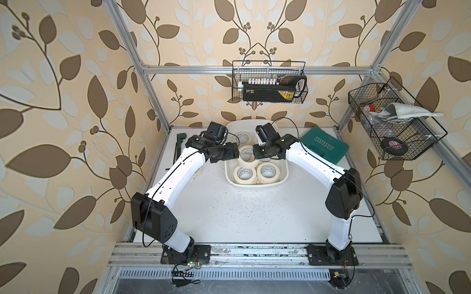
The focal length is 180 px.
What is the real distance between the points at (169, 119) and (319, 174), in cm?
104.1
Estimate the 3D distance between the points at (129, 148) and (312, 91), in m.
1.023
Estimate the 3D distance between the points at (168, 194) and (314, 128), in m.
0.997
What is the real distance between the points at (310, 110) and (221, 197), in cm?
76.3
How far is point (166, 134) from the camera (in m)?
1.264
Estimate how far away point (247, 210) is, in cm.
88.3
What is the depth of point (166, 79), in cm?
100.4
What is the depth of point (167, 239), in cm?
46.3
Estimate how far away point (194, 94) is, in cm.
107.0
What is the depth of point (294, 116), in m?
1.200
